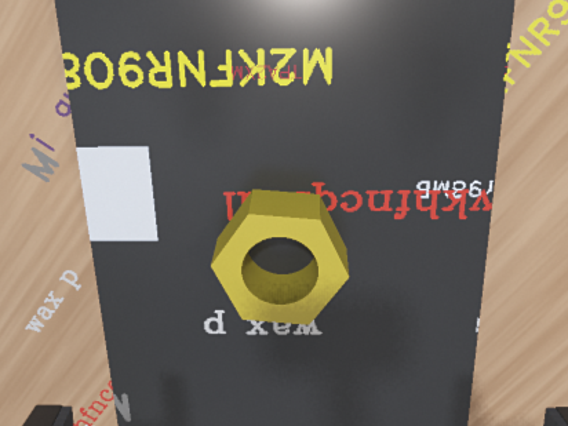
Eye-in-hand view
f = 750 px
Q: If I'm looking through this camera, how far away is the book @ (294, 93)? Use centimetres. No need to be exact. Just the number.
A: 24
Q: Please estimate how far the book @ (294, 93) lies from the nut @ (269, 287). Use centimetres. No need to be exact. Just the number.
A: 7
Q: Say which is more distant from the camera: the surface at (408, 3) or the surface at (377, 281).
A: surface at (377, 281)
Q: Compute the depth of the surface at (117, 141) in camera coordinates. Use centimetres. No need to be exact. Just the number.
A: 25
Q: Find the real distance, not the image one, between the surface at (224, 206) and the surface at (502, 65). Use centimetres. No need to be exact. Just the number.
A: 10
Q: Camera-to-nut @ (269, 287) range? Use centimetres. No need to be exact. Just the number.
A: 25
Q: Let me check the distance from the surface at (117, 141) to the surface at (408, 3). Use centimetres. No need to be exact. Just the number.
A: 10
